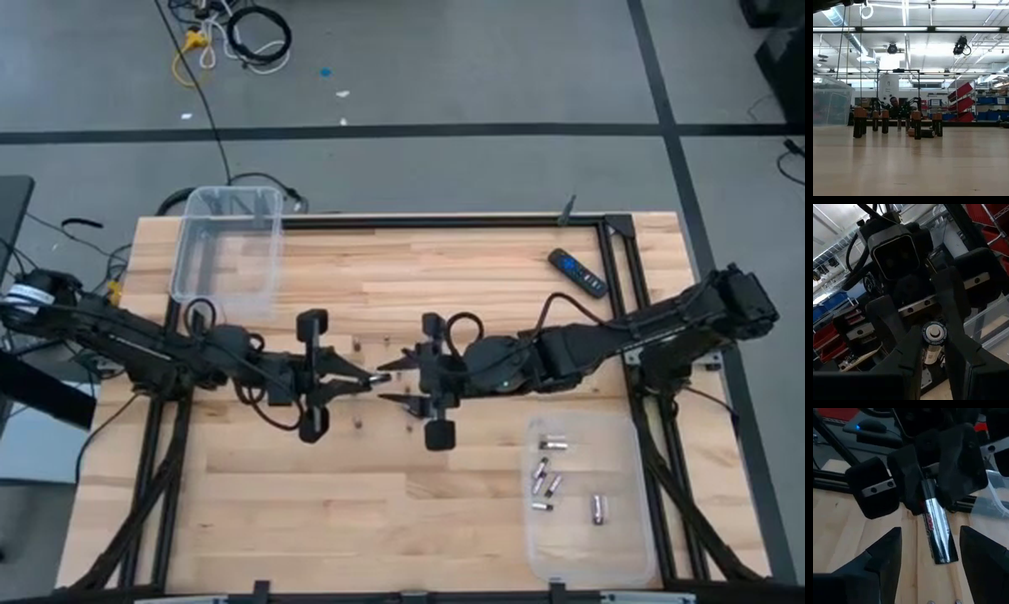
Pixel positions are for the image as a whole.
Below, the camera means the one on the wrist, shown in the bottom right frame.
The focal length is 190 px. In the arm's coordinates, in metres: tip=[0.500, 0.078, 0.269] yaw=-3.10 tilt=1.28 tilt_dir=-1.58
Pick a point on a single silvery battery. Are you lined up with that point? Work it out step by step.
Single silvery battery: pixel (934, 522)
Spot straight below the gripper: (927, 534)
Error right in the image ≈ 0.002 m
Error up in the image ≈ -0.001 m
Image right, in the arm's axes = (cos(yaw), sin(yaw)) = (cos(-3.10), sin(-3.10)) = (-0.999, -0.042)
Image up, in the arm's axes = (-sin(yaw), cos(yaw)) = (0.042, -0.999)
Move = error right × image right + error up × image up = 0.002 × (-0.999, -0.042) + (-0.001) × (0.042, -0.999) = (-0.002, 0.001) m
Target = tip + move = (0.500, 0.078) + (-0.002, 0.001) = (0.498, 0.079) m
Length of the move = √((-0.002)² + 0.001²) = 0.002 m
Lined up (within 0.02 m)? 0.002 < 0.02, so yes
